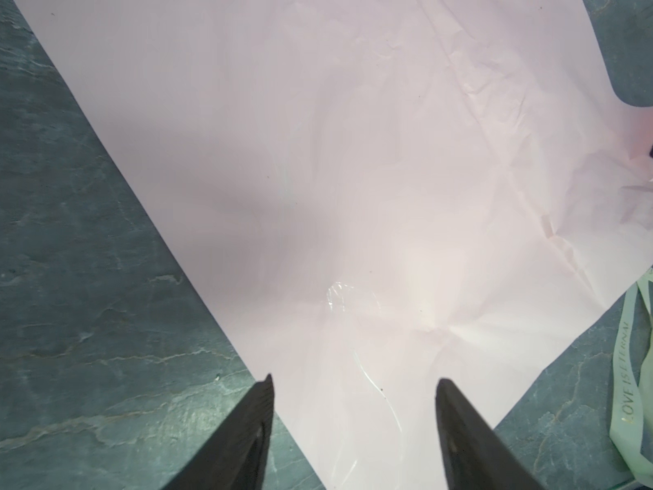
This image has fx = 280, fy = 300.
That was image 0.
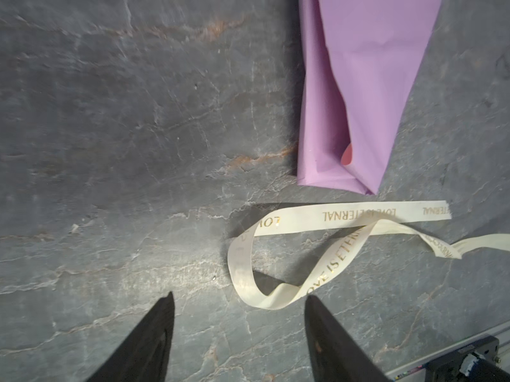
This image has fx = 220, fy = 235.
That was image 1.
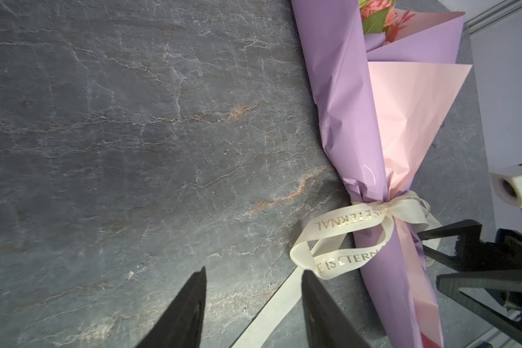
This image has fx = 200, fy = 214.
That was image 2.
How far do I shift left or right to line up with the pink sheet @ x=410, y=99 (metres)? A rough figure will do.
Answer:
0.20 metres right
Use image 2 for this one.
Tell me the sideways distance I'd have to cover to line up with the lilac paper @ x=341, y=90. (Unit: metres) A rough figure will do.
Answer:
0.10 metres right
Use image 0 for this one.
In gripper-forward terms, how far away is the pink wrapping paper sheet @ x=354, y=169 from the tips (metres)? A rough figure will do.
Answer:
about 0.14 metres
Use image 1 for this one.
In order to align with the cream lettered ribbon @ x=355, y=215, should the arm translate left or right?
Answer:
right
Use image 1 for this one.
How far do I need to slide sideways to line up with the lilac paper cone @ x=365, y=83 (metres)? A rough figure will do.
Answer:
0.12 metres right
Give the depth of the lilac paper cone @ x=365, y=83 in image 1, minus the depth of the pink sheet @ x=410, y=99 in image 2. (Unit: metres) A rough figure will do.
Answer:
-0.05 metres
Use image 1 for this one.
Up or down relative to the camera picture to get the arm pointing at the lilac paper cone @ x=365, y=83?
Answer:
up
